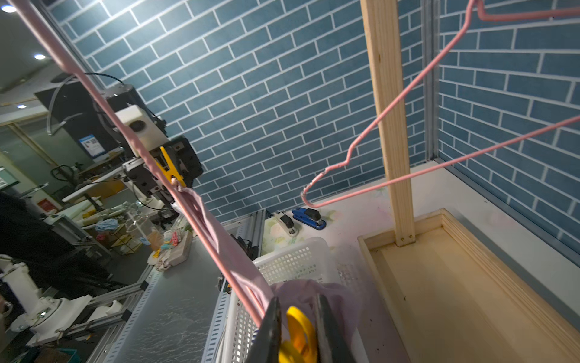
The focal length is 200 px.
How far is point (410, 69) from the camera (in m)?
0.68
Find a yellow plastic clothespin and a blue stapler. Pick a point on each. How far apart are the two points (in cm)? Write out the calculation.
Yellow plastic clothespin: at (299, 351), depth: about 7.2 cm
Blue stapler: at (307, 216), depth: about 73.6 cm
Offset across the image: about 6.5 cm
Depth offset = 73.6 - 7.2 = 66.4 cm
Total distance = sqrt(offset across the image^2 + depth offset^2) = sqrt(6.5^2 + 66.4^2) = 66.7 cm
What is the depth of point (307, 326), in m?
0.07
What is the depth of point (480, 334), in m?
0.37
